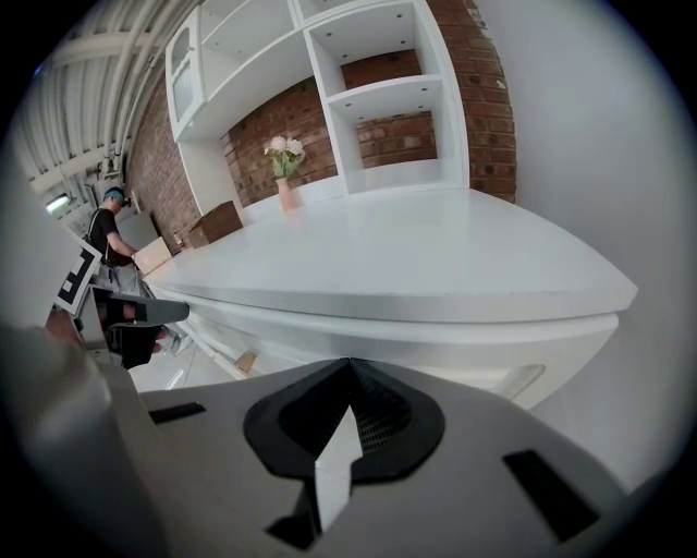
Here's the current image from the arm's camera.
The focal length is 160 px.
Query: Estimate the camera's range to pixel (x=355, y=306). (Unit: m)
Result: 0.077 metres or so.
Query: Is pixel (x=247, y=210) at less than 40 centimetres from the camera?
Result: No.
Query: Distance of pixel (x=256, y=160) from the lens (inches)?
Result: It's roughly 26.7 inches from the lens.
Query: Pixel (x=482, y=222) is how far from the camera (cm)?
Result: The camera is 12.3 centimetres from pixel (x=482, y=222).
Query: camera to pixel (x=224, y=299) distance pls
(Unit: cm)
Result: About 12.6 centimetres from the camera.
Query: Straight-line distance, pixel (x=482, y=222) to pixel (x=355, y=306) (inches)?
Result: My estimate is 5.6 inches.
